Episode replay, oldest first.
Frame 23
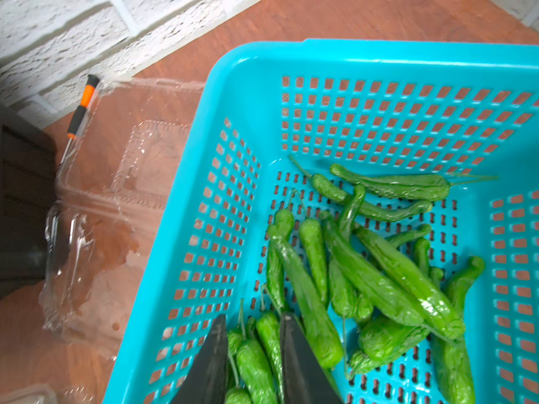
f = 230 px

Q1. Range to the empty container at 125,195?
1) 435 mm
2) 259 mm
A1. 2

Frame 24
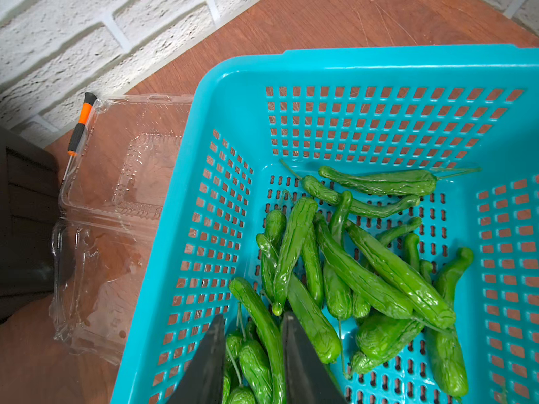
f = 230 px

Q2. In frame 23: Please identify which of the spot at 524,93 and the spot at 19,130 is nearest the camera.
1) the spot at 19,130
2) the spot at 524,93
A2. 2

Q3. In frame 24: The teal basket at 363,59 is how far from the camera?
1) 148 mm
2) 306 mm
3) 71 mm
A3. 1

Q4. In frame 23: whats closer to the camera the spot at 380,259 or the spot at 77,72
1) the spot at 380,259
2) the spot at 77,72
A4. 1

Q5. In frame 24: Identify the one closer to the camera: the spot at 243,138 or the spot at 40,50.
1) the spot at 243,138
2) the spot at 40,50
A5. 1

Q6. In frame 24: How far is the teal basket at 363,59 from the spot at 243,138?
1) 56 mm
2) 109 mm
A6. 2

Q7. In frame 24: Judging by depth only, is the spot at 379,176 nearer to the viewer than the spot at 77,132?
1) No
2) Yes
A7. 2

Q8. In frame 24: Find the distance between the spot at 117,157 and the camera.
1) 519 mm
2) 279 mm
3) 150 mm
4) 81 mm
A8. 2

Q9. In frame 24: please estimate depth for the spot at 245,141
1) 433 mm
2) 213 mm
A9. 2

